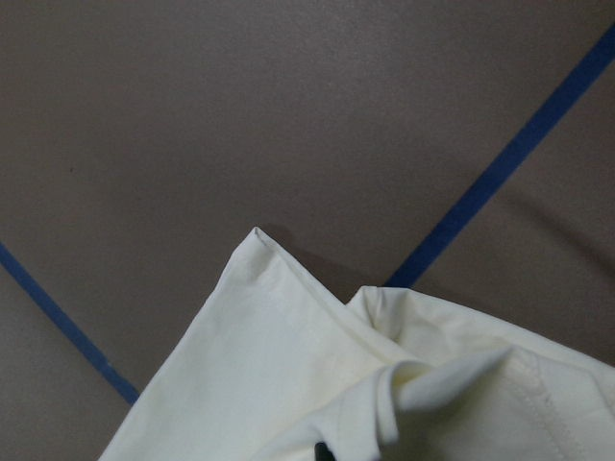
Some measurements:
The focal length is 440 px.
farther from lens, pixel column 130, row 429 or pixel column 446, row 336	pixel column 130, row 429
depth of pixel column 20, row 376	27.6 centimeters
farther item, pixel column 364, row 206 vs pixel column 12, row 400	pixel column 12, row 400
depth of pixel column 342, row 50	22.0 centimeters
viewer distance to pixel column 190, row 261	24.2 centimeters
